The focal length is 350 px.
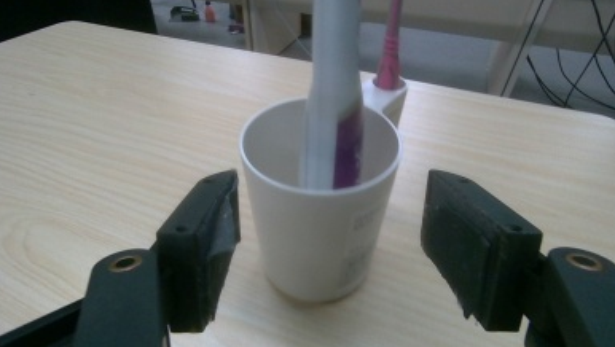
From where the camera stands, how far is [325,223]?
0.496ft

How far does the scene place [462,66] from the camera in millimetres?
1911

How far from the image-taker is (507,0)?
1.250 meters

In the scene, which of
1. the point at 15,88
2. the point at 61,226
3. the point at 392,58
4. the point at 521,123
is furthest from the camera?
the point at 15,88

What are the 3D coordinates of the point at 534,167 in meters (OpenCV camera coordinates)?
(0.196, -0.005, 0.300)

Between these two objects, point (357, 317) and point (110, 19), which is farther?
point (110, 19)

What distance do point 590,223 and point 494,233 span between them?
0.821 ft

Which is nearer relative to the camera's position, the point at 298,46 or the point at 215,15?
the point at 298,46

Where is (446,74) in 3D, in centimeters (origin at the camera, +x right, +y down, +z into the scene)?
(73.7, -52.7, 183.7)

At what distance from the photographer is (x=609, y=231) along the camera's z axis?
25.0cm

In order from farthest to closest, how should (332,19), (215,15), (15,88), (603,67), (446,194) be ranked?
1. (215,15)
2. (603,67)
3. (15,88)
4. (332,19)
5. (446,194)

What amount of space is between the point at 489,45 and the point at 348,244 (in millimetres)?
2366

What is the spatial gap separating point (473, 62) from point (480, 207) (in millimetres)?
2150

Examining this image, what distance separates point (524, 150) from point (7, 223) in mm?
429

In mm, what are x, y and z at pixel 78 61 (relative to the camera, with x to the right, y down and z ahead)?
(-307, -151, 455)

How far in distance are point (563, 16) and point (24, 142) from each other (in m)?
1.544

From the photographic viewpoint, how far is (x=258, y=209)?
0.166m

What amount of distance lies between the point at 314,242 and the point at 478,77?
6.380 ft

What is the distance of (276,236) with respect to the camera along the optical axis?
0.560 feet

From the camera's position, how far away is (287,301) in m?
0.206

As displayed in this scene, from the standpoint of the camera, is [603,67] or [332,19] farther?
[603,67]

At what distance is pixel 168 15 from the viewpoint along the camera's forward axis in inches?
98.41

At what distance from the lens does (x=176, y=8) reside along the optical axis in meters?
2.511
